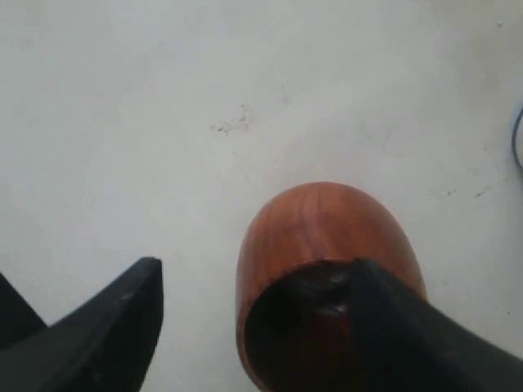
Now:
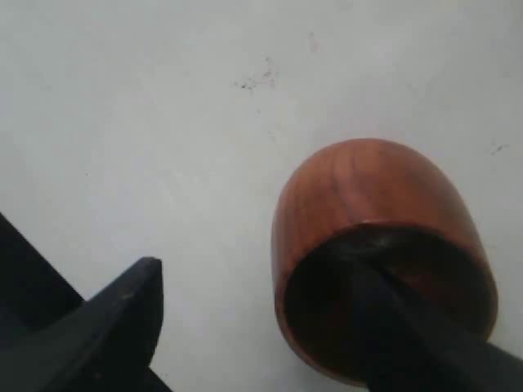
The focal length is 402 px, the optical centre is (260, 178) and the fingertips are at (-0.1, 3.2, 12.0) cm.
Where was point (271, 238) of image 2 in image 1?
[237, 267]
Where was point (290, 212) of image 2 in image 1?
[259, 243]
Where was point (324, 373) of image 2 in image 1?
out of view
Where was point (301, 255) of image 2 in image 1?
[267, 284]
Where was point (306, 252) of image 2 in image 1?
[272, 282]
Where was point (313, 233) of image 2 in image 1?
[279, 264]
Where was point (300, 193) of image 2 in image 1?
[269, 227]
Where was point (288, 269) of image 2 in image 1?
[253, 296]
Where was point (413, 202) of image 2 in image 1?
[369, 243]
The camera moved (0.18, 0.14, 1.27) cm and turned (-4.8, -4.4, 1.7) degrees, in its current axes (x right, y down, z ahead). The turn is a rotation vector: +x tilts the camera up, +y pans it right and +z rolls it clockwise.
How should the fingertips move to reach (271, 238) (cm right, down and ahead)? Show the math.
Match in image 1: (237, 267)
Lens distortion: small
Without the rotation = (237, 267) rotated by (4.8, 4.4, -1.7) degrees = (270, 232)
Disparity in y = 232 - 238 = -6 px, too small to triangulate
Depth ≈ 16.2 cm
Right of the camera = (x - centre x) * depth / focal length = (271 - 260) * 16.2 / 402 = 0.4 cm
Down from the camera = (y - centre y) * depth / focal length = (238 - 178) * 16.2 / 402 = 2.4 cm
From the fingertips = (right, down, depth) - fingertips = (0.4, 2.4, 16.2) - (-0.1, 3.2, 12.0) = (0.5, -0.8, 4.2) cm
Is that point where the fingertips would close? no
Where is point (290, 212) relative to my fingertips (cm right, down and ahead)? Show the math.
Match in image 1: (259, 243)
Lens distortion: small
Without the rotation = (259, 243) rotated by (4.8, 4.4, -1.7) degrees = (291, 208)
Disparity in y = 208 - 212 = -4 px, too small to triangulate
Depth ≈ 13.6 cm
Right of the camera = (x - centre x) * depth / focal length = (290 - 260) * 13.6 / 402 = 1.0 cm
Down from the camera = (y - centre y) * depth / focal length = (212 - 178) * 13.6 / 402 = 1.2 cm
From the fingertips = (right, down, depth) - fingertips = (1.0, 1.2, 13.6) - (-0.1, 3.2, 12.0) = (1.1, -2.0, 1.6) cm
Is that point where the fingertips would close? no
